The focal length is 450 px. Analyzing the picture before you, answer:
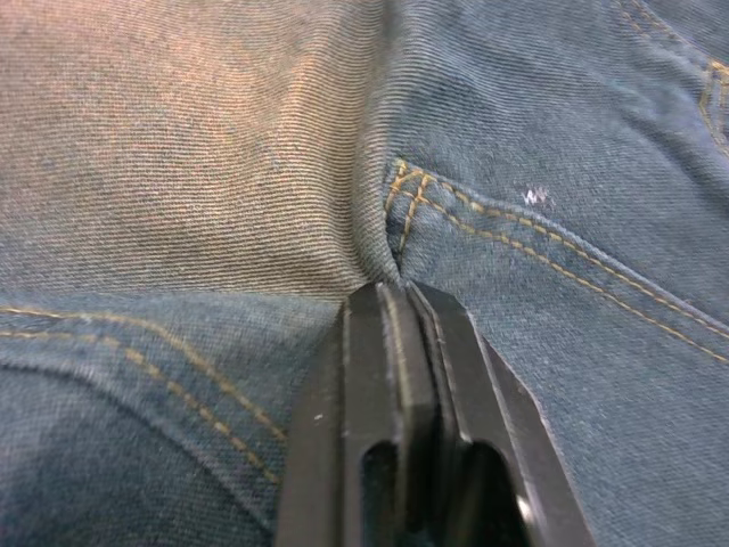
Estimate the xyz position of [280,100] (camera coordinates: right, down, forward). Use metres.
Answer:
(-0.020, -0.041, 0.107)

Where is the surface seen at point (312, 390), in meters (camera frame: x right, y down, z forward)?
(-0.007, 0.016, 0.063)

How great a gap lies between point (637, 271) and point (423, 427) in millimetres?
83

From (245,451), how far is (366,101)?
0.082 m

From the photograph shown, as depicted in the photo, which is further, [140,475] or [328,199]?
[328,199]

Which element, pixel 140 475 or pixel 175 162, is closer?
pixel 140 475

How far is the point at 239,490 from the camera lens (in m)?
0.075

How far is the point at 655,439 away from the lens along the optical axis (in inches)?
3.85

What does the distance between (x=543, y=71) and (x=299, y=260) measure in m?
0.088

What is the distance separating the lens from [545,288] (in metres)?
0.104

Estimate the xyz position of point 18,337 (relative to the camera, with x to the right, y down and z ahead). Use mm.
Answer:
(-57, 11, 74)

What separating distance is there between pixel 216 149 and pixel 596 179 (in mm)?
95

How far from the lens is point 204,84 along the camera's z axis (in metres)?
0.105

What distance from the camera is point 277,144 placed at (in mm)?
102

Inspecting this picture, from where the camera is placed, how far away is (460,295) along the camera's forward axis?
102mm

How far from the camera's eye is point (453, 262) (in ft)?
0.330

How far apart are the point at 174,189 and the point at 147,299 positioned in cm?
2.5

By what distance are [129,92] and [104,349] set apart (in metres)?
0.059

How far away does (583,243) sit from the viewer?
10.8 cm

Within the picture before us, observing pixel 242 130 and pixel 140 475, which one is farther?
pixel 242 130

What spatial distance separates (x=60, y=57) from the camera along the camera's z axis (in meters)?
0.099
